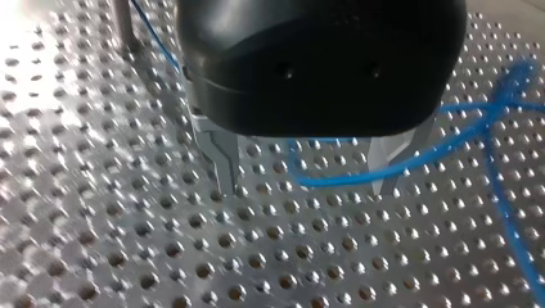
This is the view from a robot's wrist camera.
Straight-line distance, point [336, 266] to point [466, 104] (inches)? Number only.
Answer:
7.2
What's the camera depth reading for point [527, 294] (inches)? Number only.
Answer:
9.3
What's the distance from my viewpoint to point [51, 131] (inches)? Number only.
Answer:
9.3
Need depth of point [138, 192] from the camera. In inches, please. Number only.
Answer:
8.9
